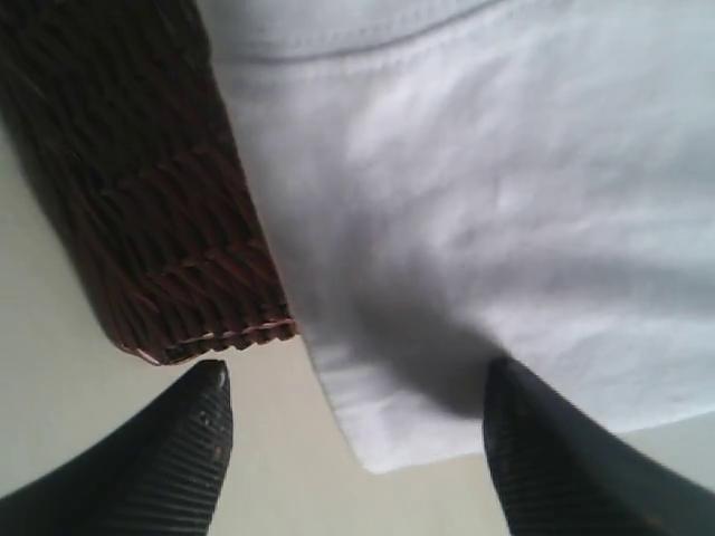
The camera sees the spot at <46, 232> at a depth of 11.4 inches.
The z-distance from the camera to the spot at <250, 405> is 15.0 inches.
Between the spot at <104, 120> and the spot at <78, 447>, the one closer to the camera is the spot at <104, 120>.
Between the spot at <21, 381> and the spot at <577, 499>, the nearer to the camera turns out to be the spot at <577, 499>.
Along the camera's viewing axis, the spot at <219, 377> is 4.2 inches out.
